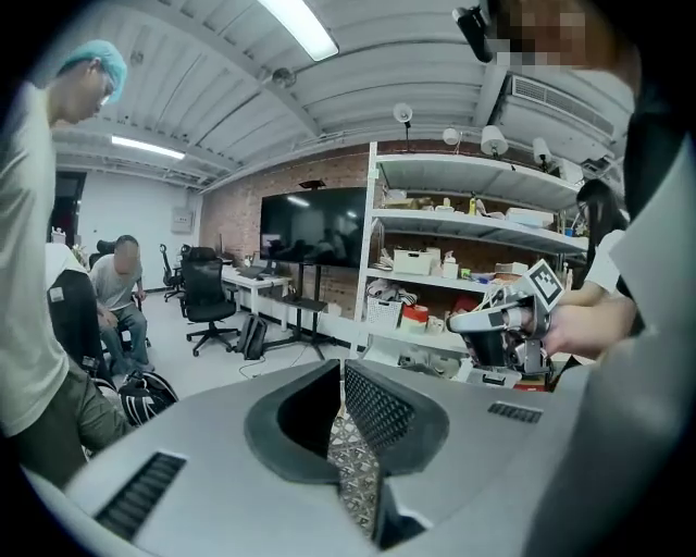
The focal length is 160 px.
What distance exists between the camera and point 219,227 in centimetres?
294.3

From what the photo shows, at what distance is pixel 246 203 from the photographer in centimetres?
255.3

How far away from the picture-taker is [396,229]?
61.72 inches

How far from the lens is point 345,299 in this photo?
6.500 feet

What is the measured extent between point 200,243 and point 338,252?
164.94 inches

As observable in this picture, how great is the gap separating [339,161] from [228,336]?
2667 millimetres

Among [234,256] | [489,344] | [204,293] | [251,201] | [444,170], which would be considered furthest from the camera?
[234,256]

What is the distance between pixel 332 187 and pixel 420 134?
3.989 feet

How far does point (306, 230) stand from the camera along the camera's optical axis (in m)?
1.511

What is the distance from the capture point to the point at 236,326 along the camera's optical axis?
2.094 meters

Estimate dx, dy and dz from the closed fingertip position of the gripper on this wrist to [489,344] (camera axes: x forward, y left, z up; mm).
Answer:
(74, -200, -41)

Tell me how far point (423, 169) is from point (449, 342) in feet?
4.235

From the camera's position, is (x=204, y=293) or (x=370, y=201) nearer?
(x=370, y=201)

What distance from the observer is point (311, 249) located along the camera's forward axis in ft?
5.001

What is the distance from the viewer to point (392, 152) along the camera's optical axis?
1587mm

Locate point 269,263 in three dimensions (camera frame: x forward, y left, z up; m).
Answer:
(2.229, 1.114, 0.228)

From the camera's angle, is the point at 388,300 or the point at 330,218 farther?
the point at 330,218

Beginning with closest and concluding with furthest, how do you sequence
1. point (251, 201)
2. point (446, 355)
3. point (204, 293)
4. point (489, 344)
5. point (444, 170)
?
1. point (489, 344)
2. point (444, 170)
3. point (446, 355)
4. point (204, 293)
5. point (251, 201)

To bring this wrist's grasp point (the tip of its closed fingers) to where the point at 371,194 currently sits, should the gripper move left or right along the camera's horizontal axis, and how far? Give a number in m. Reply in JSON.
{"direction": "right", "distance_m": 0.169}

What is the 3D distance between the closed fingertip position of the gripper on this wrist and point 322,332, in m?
2.147

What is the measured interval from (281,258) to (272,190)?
1429 millimetres

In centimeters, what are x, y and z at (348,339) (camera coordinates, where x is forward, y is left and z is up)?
(200.2, -2.4, -76.4)

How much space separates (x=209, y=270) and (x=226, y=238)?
1521 millimetres

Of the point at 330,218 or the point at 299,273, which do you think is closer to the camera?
the point at 330,218

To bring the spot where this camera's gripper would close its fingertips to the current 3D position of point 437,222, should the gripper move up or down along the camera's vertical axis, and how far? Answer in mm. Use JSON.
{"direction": "up", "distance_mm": 459}

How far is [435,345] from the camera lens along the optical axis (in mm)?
999

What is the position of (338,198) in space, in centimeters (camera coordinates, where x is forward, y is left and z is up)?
(136.5, 7.0, 71.9)
